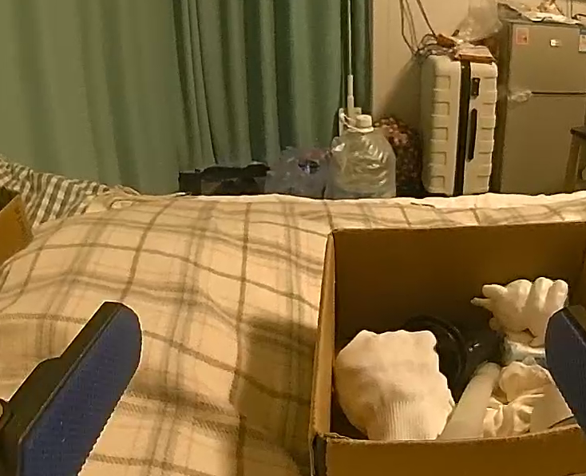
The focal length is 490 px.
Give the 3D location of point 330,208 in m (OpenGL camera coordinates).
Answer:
(0.043, 0.035, -0.576)

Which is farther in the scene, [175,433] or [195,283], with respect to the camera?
[195,283]

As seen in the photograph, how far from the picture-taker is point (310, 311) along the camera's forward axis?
1.365 ft

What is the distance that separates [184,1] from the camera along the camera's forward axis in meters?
2.07

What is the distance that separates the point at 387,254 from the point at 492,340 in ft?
0.35

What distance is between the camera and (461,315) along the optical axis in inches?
15.26

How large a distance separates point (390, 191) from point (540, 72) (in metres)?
0.82

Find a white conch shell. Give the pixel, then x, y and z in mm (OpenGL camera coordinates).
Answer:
(521, 301), at (172, -53, -344)

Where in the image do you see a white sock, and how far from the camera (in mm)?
(393, 385), 298 mm

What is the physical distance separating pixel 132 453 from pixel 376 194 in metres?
1.61

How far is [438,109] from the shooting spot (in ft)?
6.06

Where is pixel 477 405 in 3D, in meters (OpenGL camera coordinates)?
(0.121, -0.117, -0.304)

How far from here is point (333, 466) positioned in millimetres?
218

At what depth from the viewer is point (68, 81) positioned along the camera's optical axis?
47.96 inches

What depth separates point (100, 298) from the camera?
35.0 cm

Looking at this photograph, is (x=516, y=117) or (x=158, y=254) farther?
(x=516, y=117)

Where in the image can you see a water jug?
(362, 165)

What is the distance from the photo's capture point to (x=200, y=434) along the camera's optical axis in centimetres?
28.6

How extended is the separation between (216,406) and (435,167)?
183.0 cm

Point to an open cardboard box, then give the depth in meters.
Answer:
[465, 473], 0.213 meters

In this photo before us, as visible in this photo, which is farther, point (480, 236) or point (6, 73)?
point (6, 73)
